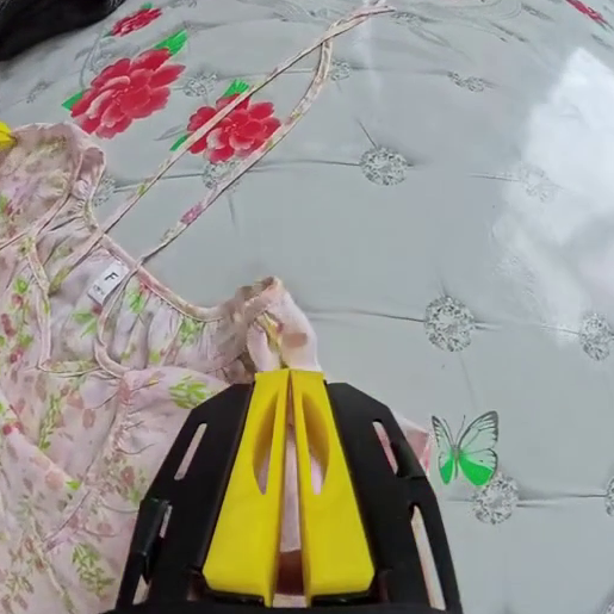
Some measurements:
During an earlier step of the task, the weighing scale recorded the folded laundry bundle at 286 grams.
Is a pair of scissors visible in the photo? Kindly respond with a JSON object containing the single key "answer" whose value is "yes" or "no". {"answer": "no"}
How far does the camera sit from the spot at (225, 267)? It's roughly 20.6 centimeters from the lens.
I'd like the distance from the camera to the spot seen at (23, 359). Somewhere near 20.1 centimeters.
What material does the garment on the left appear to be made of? Thin woven fabric
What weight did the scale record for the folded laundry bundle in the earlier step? 286 grams
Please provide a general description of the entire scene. A pale pink garment with a floral print and thin straps lies on a glossy grey surface decorated with red flowers, a butterfly and jewel-like motifs. A black and yellow gripper extends from the bottom of the view and is positioned over part of the garment. A bright reflection is visible on the right side of the surface.
Is the spot at (503, 594) less than 6 centimeters out from the lens? Return a boolean. False
